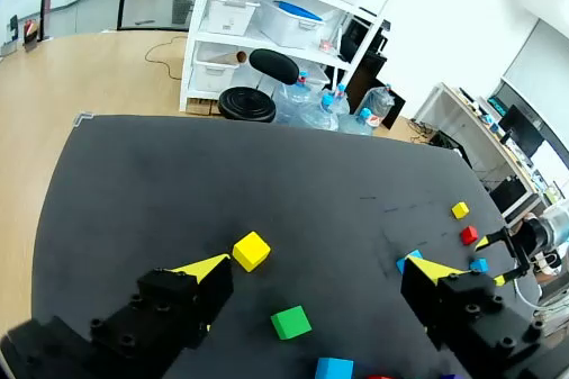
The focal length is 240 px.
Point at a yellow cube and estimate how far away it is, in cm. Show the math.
Location: (251, 250)
Edge pixels: (239, 240), (261, 262)
Span in the image = sqrt((261 - 239)**2 + (262 - 240)**2) = 31 px
True span ~ 3.3 cm
Depth = focal length * true span / span in the image = 240 * 3.3 / 31 = 25.5 cm
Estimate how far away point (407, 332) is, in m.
0.27
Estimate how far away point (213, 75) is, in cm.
131.6
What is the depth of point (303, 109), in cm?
133.6
